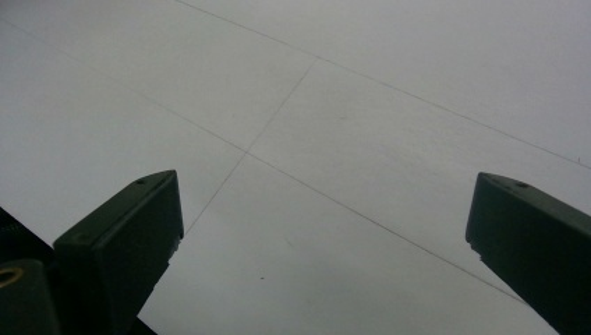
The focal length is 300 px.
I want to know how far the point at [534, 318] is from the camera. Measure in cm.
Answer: 14.9 cm.
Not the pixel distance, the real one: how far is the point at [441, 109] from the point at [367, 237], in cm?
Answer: 10.2 cm.
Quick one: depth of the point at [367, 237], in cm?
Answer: 17.0 cm.
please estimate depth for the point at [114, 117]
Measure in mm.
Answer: 214 mm.
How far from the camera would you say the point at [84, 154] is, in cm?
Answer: 20.3 cm.
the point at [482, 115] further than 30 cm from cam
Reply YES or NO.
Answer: NO.
